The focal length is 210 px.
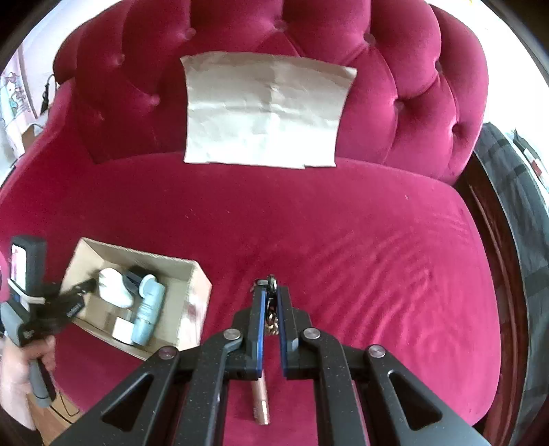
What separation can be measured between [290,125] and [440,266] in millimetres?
380

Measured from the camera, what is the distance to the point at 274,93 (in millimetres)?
319

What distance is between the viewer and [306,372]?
0.065 metres

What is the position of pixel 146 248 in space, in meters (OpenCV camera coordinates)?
(-0.199, 0.019, 0.294)

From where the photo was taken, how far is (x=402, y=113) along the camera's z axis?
0.992ft

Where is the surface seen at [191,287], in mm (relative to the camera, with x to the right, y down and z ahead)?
(-81, 52, 199)

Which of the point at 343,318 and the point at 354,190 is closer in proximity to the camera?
the point at 343,318

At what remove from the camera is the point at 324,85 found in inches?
11.16

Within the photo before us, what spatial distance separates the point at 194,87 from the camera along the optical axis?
0.313 metres

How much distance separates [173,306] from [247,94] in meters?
0.378

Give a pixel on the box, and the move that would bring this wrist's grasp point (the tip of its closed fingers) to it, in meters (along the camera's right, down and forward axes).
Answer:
[196, 302], offset (-0.085, 0.038, 0.088)

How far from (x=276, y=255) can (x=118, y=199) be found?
34.5cm

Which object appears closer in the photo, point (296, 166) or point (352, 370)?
point (352, 370)

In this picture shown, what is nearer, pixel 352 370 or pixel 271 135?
pixel 352 370

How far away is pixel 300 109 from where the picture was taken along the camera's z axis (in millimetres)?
339

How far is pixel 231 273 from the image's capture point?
0.908 ft

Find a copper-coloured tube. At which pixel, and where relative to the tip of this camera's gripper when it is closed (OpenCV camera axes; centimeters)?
[261, 401], offset (-1.2, 15.2, 5.6)

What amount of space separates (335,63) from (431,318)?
0.448m

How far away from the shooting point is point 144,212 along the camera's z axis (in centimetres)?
33.0

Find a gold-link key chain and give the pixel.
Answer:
[272,319]
